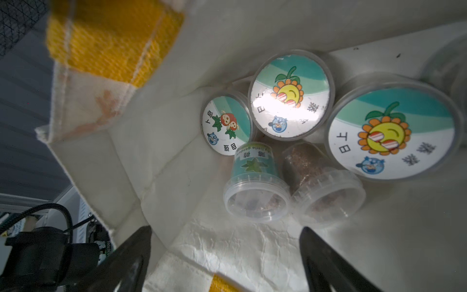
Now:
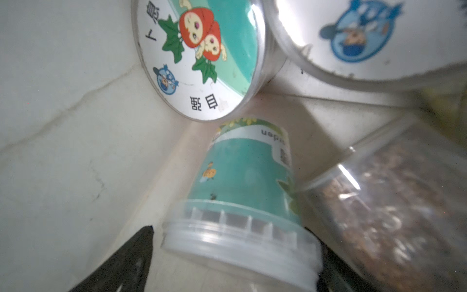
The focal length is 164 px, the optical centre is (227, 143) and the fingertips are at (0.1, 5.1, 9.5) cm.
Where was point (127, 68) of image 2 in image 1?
[198, 136]
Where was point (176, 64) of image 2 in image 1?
[218, 132]
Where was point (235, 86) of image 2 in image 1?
[243, 139]
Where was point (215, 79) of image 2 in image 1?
[235, 137]
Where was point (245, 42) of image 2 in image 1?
[246, 124]
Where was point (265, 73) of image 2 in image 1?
[255, 134]
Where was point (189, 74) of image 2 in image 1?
[223, 135]
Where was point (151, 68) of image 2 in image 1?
[206, 134]
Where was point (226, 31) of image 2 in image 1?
[239, 120]
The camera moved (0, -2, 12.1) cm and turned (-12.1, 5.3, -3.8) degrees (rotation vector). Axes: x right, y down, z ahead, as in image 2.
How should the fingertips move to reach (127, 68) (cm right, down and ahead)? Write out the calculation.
In image 1: (198, 136)
Lens distortion: small
Corrected for the turn = (198, 136) rotated by (12.1, -5.3, 3.8) degrees = (182, 97)
Disparity in x = 182 - 127 = 55 px
Pixels from centre = 182 - 227 = -45 px
Depth = (focal length * move right - pixels from centre * move ahead) / disparity = (164 * 0 - (-45) * 12.1) / 55 = (0 - (-544.5)) / 55 = 544.5 / 55 = 9.9 cm
Right of the camera ~ -6.0 cm
Down from the camera ~ -4.2 cm
From the fingertips = (right, down, depth) - fingertips = (-6.0, -4.2, 9.9) - (0.1, 5.1, 9.5) = (-6.1, -9.3, 0.4) cm
Is that point where the fingertips would close? no
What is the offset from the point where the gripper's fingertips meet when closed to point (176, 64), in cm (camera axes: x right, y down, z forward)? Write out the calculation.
In image 1: (218, 132)
Lens distortion: small, but non-square pixels can throw off triangulation
Depth ~ 9.9 cm
Right of the camera ~ -3.0 cm
Down from the camera ~ -4.5 cm
From the fingertips = (right, down, depth) - fingertips = (-3.0, -4.5, 9.9) - (0.1, 5.1, 9.5) = (-3.1, -9.6, 0.4) cm
Is that point where the fingertips would close? no
